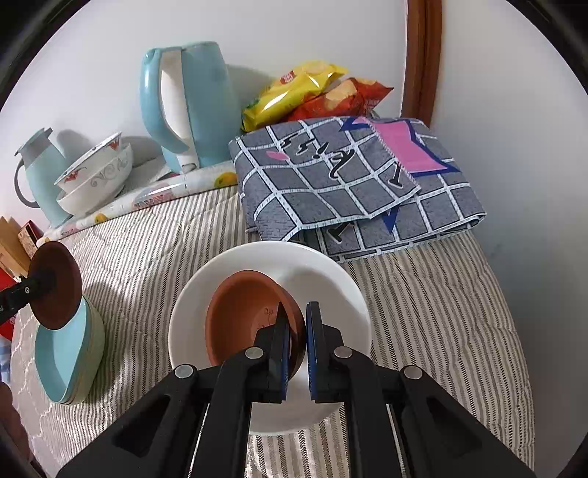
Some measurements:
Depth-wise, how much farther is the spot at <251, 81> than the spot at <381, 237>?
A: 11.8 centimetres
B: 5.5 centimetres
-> A
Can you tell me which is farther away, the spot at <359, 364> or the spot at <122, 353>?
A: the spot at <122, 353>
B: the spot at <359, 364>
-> A
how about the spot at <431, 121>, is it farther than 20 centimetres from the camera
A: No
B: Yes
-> B
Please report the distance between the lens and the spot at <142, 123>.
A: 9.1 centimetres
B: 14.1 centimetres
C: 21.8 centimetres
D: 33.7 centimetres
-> D
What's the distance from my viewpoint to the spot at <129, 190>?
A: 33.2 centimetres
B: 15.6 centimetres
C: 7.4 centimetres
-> A
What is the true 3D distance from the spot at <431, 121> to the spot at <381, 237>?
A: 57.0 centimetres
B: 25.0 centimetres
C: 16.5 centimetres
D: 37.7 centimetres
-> D
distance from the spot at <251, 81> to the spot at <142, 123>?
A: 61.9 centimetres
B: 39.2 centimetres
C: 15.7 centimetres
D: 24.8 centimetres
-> D
